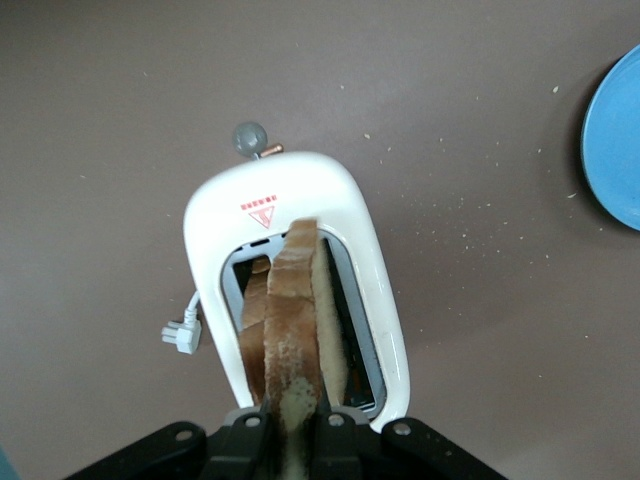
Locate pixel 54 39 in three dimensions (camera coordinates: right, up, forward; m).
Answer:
(-0.269, 0.205, 0.385)

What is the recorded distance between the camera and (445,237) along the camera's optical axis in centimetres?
41.7

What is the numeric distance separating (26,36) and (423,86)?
400mm

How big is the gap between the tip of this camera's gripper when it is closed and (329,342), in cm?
9.1

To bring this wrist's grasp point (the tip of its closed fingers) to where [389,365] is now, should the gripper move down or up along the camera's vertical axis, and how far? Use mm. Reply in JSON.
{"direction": "down", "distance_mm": 22}

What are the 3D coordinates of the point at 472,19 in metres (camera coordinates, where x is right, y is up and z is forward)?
(0.148, 0.222, 0.380)

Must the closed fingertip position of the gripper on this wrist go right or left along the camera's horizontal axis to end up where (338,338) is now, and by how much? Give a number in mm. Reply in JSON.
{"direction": "right", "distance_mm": 21}

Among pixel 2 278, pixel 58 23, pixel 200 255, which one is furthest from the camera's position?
pixel 2 278

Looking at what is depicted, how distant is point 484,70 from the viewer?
1.271 feet

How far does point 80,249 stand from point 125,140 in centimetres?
13.0

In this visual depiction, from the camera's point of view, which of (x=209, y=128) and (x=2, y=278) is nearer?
(x=209, y=128)

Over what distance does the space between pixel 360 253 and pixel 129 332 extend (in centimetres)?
31.8

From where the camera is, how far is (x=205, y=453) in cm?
10.8

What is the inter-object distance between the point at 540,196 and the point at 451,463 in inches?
15.13

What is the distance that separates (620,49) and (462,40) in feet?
0.51

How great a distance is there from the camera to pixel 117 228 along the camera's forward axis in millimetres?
416

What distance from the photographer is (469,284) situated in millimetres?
425

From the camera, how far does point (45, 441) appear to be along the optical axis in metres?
0.46

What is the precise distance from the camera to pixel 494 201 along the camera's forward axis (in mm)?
409

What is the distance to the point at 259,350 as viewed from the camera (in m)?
0.20

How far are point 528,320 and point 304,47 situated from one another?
37.9 centimetres

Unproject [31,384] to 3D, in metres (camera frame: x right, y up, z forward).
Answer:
(-0.340, -0.163, 0.448)

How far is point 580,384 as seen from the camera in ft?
1.46

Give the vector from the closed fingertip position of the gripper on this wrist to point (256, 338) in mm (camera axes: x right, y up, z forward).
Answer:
(-24, 13, 37)

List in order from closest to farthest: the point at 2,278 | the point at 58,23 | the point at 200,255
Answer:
1. the point at 200,255
2. the point at 58,23
3. the point at 2,278

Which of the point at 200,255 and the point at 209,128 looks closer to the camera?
the point at 200,255
